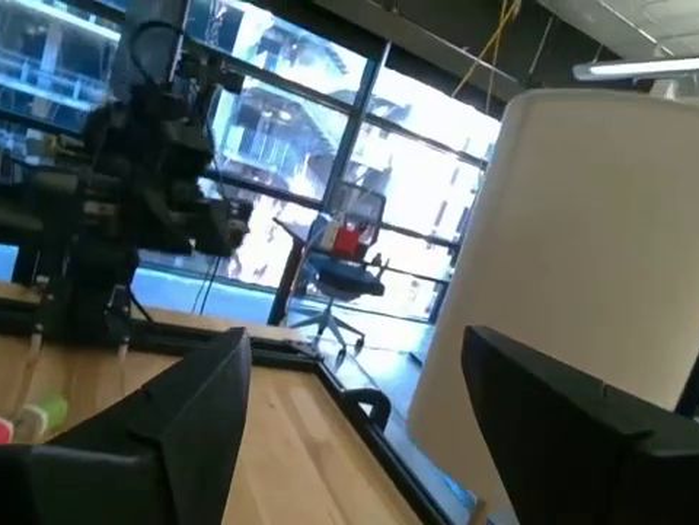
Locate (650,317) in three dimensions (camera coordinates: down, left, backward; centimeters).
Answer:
(3.0, -16.2, -26.3)

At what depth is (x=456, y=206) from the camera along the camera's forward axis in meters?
4.16

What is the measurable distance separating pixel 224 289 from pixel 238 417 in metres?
3.51

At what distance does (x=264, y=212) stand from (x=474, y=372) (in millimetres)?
3524

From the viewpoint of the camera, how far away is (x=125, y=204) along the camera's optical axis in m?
0.42

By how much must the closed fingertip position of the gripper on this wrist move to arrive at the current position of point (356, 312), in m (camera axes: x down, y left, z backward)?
(0.395, -0.045, -3.801)

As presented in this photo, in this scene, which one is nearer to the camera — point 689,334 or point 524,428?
point 524,428

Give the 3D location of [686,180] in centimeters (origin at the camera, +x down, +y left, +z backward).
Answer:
(-4.2, -17.3, -25.1)

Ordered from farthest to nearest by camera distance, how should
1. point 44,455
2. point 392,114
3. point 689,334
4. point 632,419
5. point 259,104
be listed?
point 392,114
point 259,104
point 689,334
point 632,419
point 44,455

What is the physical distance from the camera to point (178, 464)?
2.46 inches

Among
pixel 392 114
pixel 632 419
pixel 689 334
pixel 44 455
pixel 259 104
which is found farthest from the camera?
pixel 392 114

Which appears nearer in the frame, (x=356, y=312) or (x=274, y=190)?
(x=274, y=190)

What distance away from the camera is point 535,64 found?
362.4cm

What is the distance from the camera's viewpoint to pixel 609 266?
0.26 meters

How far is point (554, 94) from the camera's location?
27.3 cm

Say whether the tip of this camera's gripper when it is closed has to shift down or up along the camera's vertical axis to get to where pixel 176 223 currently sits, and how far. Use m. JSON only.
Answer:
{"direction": "up", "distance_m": 0.053}

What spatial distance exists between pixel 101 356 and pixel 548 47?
3.93m

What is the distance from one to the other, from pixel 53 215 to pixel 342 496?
753mm

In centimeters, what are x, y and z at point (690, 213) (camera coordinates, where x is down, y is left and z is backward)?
(-2.5, -17.7, -25.4)

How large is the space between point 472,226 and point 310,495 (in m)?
0.34

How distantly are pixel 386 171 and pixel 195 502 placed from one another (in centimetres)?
386.1

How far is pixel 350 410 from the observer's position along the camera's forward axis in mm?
686

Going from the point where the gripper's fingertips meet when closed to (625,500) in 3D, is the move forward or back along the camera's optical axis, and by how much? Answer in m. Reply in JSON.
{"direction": "back", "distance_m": 0.049}

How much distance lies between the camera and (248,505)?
17.60 inches

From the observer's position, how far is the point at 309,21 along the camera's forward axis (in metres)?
3.33

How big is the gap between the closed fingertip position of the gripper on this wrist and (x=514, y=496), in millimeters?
42
